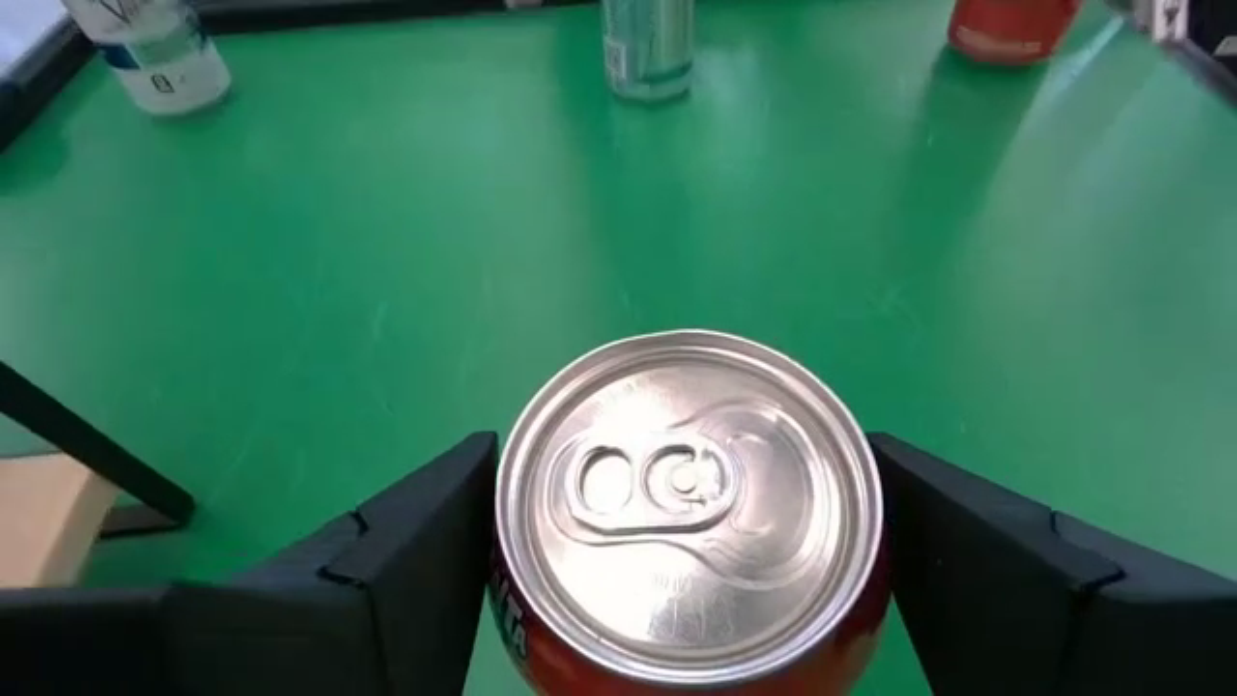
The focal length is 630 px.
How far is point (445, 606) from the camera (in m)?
0.08
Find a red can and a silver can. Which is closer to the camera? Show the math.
Red can: pixel (689, 579), depth ≈ 8.4 cm
Silver can: pixel (646, 39), depth ≈ 35.5 cm
Comparison: 8.4 < 35.5
Answer: red can
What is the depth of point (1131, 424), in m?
0.24
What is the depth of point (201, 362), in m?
0.28
